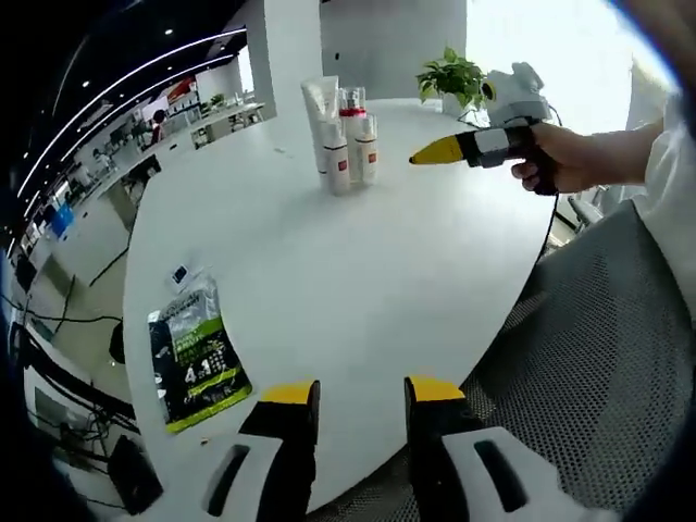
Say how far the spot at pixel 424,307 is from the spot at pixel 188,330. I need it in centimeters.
Estimated: 26cm.
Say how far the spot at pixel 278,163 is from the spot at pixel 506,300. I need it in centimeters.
Estimated: 51cm.
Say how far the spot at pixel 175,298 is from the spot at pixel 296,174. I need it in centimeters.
Estimated: 31cm.
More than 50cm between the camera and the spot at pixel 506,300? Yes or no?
No
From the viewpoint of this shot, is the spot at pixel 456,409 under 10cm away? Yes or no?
Yes
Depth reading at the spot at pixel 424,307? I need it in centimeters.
It's roughly 22cm from the lens.
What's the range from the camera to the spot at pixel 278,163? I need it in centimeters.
It's about 46cm away.
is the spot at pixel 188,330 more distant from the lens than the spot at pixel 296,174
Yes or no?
No
